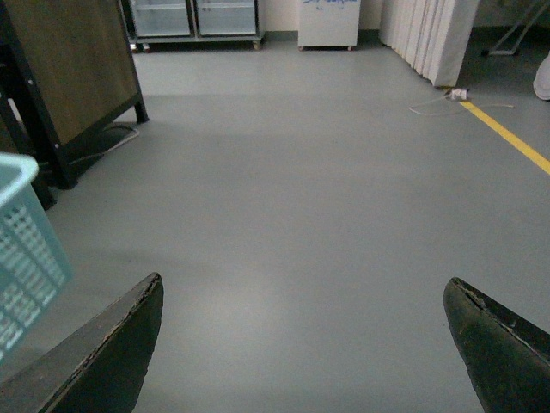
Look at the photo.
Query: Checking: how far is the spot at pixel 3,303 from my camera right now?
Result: Approx. 39.9 centimeters.
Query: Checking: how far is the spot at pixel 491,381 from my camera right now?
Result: Approx. 8.1 centimeters.
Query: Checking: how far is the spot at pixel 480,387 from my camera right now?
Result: Approx. 8.5 centimeters.
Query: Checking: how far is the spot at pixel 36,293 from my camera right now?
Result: Approx. 44.7 centimeters.
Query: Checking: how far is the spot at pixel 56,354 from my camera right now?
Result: Approx. 6.7 centimeters.
